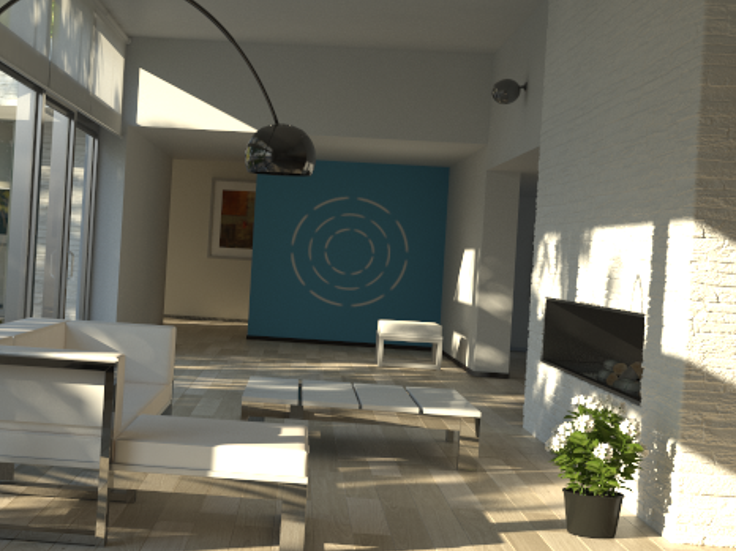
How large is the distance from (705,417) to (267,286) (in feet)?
37.2

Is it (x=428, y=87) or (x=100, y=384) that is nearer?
(x=100, y=384)

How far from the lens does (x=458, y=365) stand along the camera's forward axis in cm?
1466

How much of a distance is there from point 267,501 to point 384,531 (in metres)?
0.66

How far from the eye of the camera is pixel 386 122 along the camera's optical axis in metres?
13.4

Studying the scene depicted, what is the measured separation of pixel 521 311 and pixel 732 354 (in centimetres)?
1228

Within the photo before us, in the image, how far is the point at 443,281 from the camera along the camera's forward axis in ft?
55.3

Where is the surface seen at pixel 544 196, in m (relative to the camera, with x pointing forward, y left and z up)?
(9.22, -1.12, 0.51)

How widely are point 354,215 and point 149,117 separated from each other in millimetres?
4119

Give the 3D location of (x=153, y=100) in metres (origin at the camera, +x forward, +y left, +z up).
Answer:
(13.28, 2.05, 1.68)

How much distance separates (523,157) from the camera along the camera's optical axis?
11596 mm

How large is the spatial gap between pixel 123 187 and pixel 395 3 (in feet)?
12.0

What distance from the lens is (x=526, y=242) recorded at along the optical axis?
18012 millimetres

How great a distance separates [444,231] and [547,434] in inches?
333

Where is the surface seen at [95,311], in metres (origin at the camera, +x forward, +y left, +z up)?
(13.28, 2.61, -0.35)

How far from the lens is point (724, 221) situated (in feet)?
18.8

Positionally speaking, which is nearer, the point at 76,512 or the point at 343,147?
the point at 76,512

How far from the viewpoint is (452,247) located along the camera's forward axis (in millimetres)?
16031

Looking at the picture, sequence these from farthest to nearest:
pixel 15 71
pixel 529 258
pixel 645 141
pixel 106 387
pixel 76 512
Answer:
pixel 529 258 → pixel 15 71 → pixel 645 141 → pixel 76 512 → pixel 106 387

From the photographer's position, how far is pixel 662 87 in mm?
6294

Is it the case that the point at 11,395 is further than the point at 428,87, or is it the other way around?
the point at 428,87

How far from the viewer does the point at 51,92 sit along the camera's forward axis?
948 cm

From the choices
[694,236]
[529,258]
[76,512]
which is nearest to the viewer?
[76,512]
